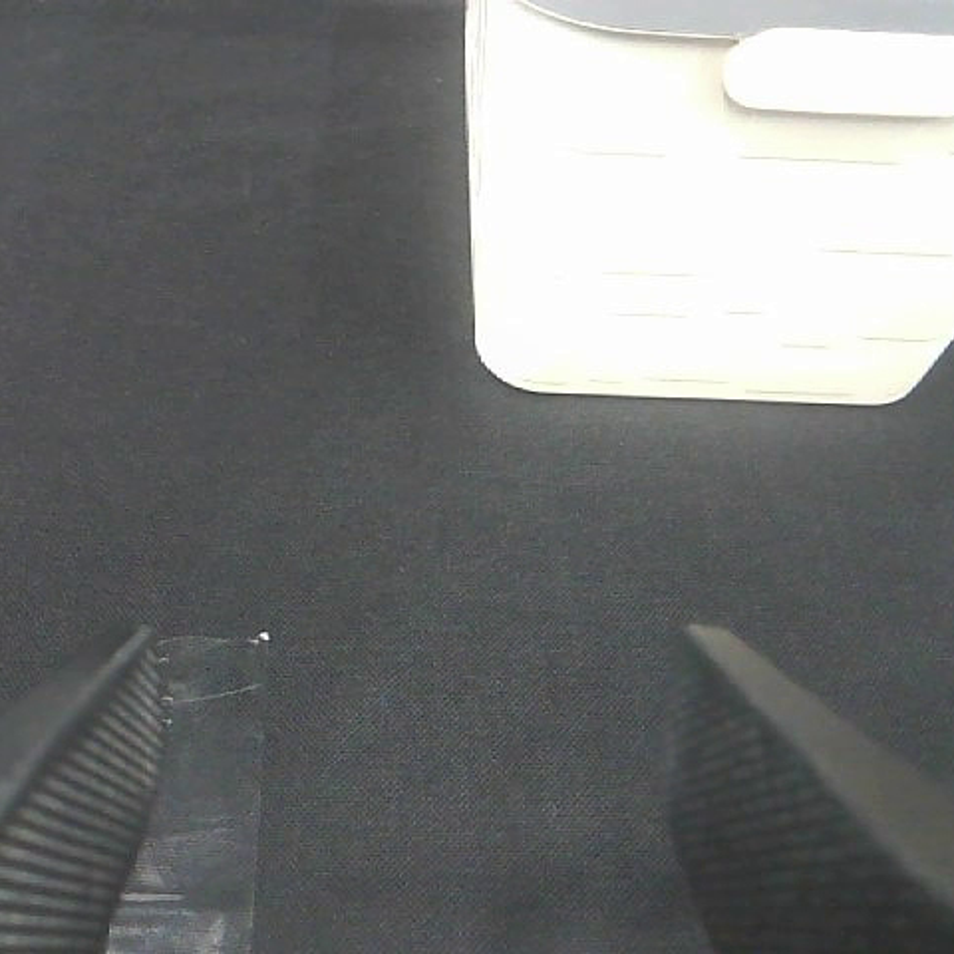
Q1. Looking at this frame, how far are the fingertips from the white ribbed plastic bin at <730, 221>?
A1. About 28.5 cm straight-line.

